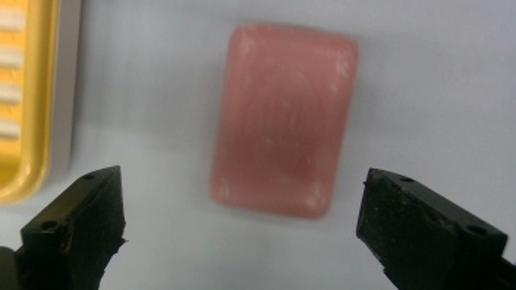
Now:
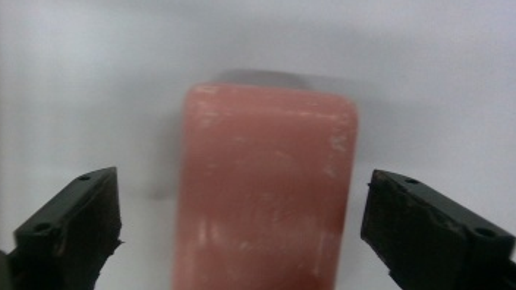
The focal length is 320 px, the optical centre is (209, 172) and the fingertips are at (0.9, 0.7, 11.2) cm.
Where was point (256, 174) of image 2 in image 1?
[280, 87]
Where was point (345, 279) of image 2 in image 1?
[342, 185]
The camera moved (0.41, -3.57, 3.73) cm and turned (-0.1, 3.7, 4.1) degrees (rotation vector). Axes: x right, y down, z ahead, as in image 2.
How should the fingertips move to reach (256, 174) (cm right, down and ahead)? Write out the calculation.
In image 1: (280, 87)
Lens distortion: small
Corrected for the turn = (280, 87) rotated by (0.1, -3.7, -4.1) degrees = (252, 83)
Disparity in y = 83 - 174 = -91 px
Pixels from centre = 83 - 172 = -89 px
Depth = (focal length * move down - pixels from centre * move ahead) / disparity = (320 * (-3.57) - (-89) * 3.73) / (-91) = (-1142.4 - (-331.97)) / (-91) = -810.43 / (-91) = 8.9 cm
Right of the camera = (x - centre x) * depth / focal length = (256 - 209) * 8.9 / 320 = 1.3 cm
Down from the camera = (y - centre y) * depth / focal length = (174 - 172) * 8.9 / 320 = 0.1 cm
Offset = (right, down, depth) - fingertips = (1.3, 0.1, 8.9) - (0.9, 0.7, 11.2) = (0.4, -0.6, -2.3) cm
If I closed now, would that point be between the fingertips? maybe
